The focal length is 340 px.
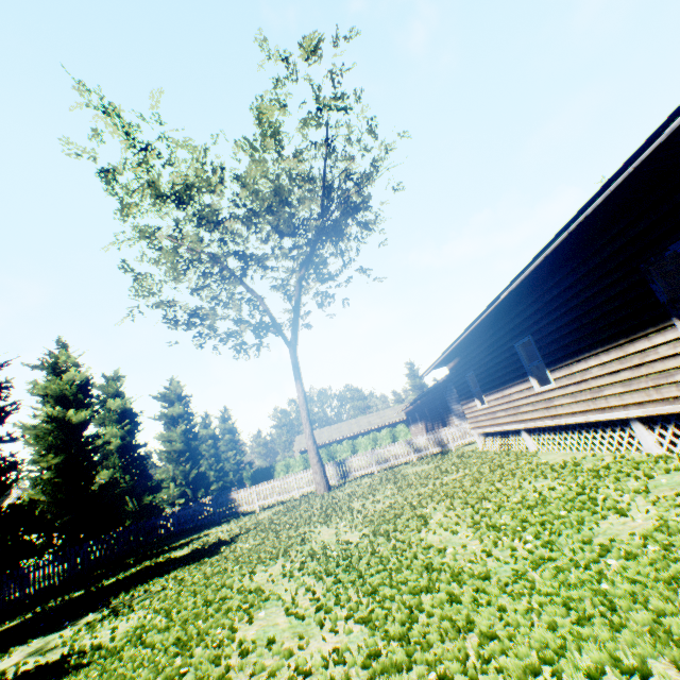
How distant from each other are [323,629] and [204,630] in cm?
219

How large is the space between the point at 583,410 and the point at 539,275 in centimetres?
365

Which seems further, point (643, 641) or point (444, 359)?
point (444, 359)

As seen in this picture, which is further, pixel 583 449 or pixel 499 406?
pixel 499 406

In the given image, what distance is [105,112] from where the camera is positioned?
600 inches

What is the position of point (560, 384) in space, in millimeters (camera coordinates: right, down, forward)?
(5968, 1194, 9203)

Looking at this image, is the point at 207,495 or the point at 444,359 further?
the point at 207,495

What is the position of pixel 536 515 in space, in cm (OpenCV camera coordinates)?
(320, 287, 555)

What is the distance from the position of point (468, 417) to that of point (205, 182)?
18.0m

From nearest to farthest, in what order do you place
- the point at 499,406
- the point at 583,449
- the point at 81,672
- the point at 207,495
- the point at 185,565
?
the point at 81,672 → the point at 583,449 → the point at 185,565 → the point at 499,406 → the point at 207,495

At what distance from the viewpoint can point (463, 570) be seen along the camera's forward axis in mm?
4523

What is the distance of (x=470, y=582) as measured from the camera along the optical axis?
416 cm

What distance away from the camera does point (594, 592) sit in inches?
127

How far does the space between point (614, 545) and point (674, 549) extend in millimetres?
641

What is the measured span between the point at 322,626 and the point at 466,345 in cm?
1173

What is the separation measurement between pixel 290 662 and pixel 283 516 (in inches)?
447

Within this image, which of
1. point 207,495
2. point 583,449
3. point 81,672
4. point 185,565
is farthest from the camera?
point 207,495

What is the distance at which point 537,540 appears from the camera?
15.9ft

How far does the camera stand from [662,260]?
8180 mm

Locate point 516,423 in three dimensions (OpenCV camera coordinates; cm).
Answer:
(634, 299, 1218)

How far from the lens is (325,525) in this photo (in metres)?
9.95

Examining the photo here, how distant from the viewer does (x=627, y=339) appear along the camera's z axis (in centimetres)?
679

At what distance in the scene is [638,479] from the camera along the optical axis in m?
5.91
